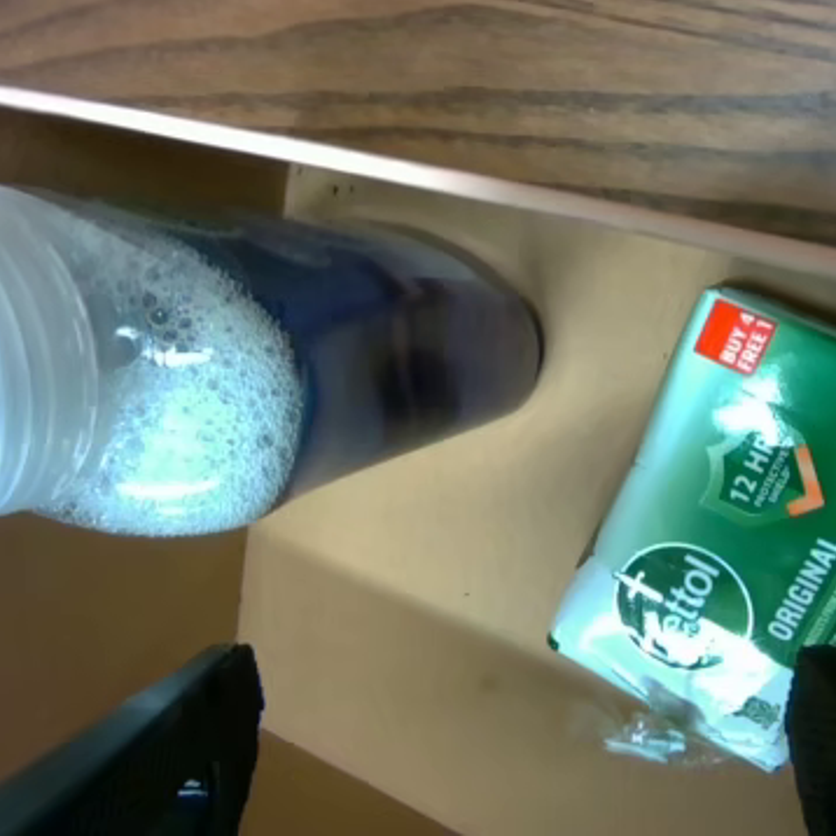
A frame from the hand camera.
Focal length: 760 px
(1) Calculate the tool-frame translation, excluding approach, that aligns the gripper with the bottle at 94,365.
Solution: Left 5.0 centimeters / up 3.9 centimeters
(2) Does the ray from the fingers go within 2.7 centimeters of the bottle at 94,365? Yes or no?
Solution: No
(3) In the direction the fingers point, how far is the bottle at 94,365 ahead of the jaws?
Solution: 1.3 centimeters
